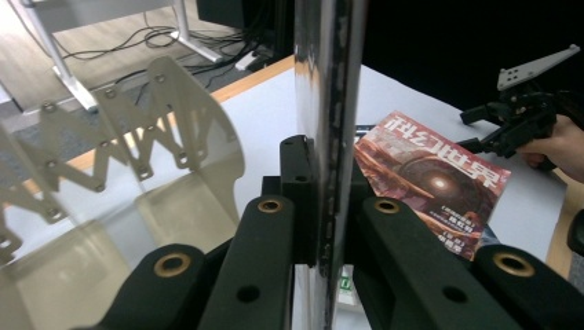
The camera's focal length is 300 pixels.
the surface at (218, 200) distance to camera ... 375 millimetres
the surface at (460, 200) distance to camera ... 368 millimetres
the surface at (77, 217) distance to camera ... 346 millimetres
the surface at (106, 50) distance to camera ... 1902 millimetres
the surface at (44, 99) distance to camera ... 1494 millimetres
